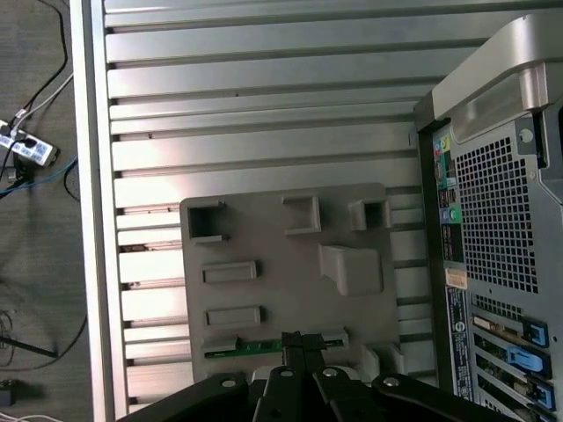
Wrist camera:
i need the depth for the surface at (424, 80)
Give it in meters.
0.381 m

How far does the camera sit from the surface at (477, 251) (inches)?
11.7 in

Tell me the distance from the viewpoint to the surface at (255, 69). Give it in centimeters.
37.7 cm

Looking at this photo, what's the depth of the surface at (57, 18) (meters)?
1.239 m

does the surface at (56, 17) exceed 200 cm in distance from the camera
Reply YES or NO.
NO

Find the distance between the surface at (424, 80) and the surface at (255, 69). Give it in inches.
7.3 in

